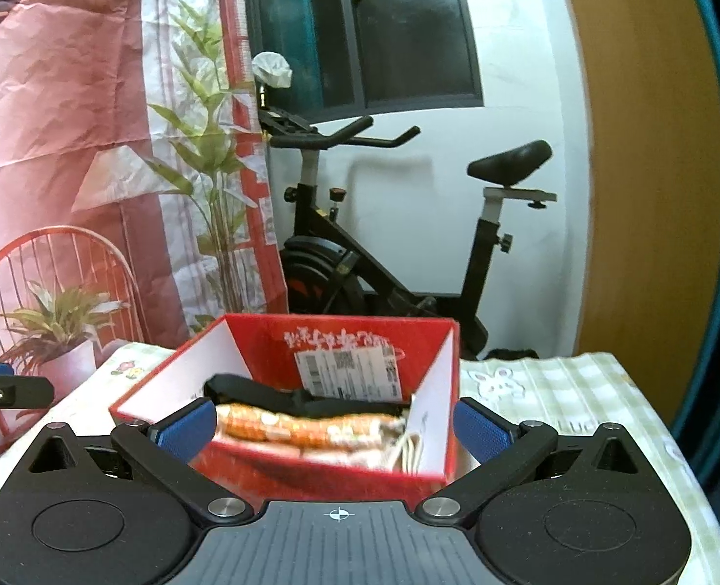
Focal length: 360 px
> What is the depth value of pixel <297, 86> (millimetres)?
Roughly 1514 mm.
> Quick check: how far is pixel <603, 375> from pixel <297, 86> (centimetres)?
~166.0 cm
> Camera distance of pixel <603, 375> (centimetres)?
46.3 cm from the camera.
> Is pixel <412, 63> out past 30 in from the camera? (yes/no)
Yes
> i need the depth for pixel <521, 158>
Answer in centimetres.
Roughly 77.6 cm from the viewpoint.
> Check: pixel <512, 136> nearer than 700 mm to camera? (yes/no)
No
